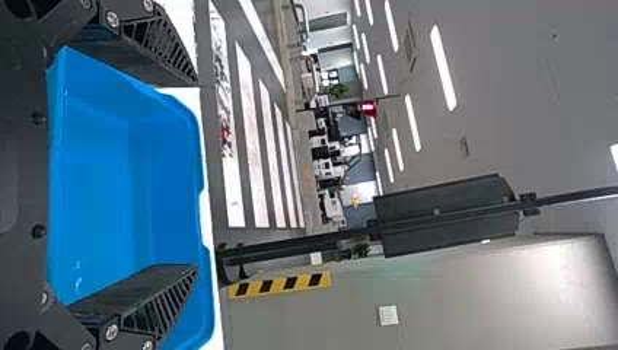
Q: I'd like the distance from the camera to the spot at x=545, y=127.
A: 2.61 m
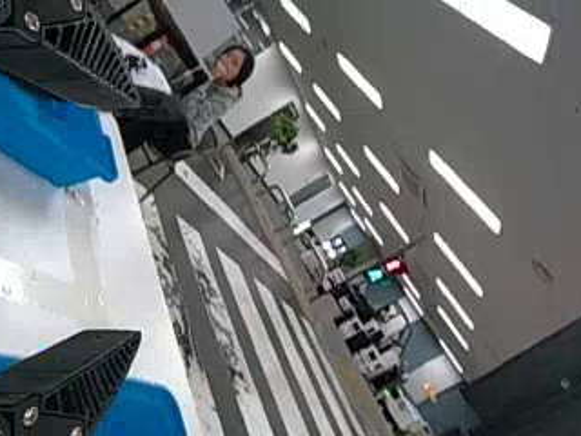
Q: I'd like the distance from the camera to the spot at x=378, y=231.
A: 8.18 m
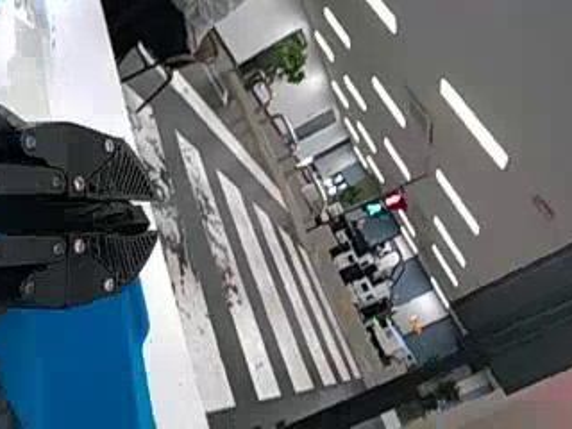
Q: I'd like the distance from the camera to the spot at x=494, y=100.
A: 3.73 m
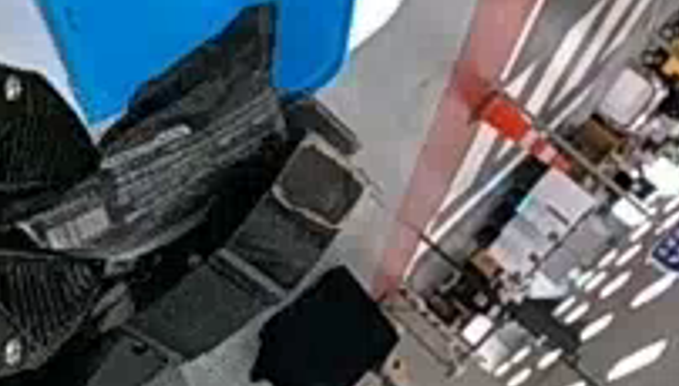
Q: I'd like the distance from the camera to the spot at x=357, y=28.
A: 0.81 m
